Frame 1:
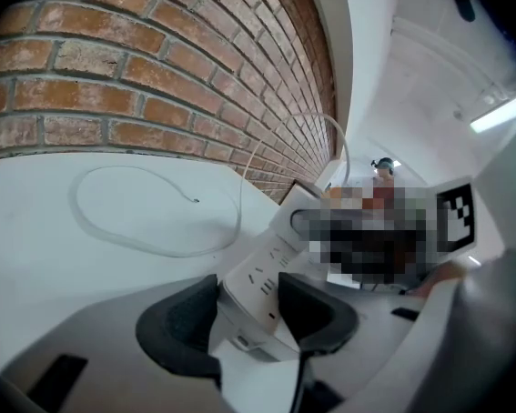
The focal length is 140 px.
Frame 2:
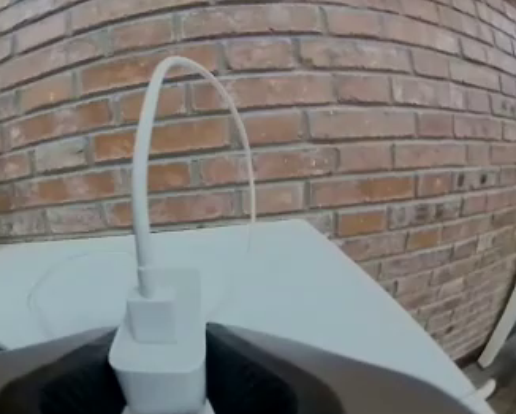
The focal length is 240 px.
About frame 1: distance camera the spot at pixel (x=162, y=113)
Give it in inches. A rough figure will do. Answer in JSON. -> {"estimate_in": 8}
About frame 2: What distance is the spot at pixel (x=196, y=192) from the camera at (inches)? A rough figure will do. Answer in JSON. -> {"estimate_in": 15}
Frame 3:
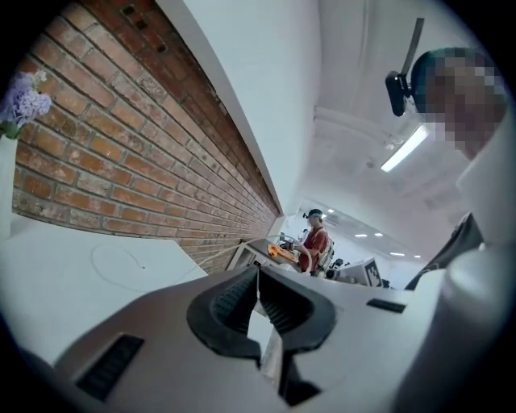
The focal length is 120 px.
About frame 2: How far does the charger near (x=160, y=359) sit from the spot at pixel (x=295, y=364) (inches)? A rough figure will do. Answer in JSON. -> {"estimate_in": 2}
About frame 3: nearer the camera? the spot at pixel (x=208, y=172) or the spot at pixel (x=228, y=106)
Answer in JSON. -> {"estimate": "spot at pixel (x=228, y=106)"}
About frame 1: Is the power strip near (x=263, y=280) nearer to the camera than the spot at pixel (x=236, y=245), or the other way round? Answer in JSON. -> {"estimate": "power strip near (x=263, y=280)"}
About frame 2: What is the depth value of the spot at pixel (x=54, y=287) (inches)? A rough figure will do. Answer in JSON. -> {"estimate_in": 8}
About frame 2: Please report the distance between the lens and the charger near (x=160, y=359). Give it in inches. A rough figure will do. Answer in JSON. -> {"estimate_in": 3}
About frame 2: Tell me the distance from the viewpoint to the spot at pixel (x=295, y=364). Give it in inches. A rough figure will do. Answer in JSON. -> {"estimate_in": 3}
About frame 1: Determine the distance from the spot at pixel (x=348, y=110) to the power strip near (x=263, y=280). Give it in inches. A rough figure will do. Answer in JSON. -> {"estimate_in": 48}
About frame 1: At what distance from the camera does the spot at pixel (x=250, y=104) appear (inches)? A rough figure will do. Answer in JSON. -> {"estimate_in": 15}
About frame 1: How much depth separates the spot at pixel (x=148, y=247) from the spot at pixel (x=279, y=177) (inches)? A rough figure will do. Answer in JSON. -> {"estimate_in": 33}
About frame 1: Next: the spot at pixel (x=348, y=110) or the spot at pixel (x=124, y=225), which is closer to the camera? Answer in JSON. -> {"estimate": "spot at pixel (x=124, y=225)"}
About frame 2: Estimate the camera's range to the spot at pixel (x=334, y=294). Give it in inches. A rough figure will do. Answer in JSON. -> {"estimate_in": 9}
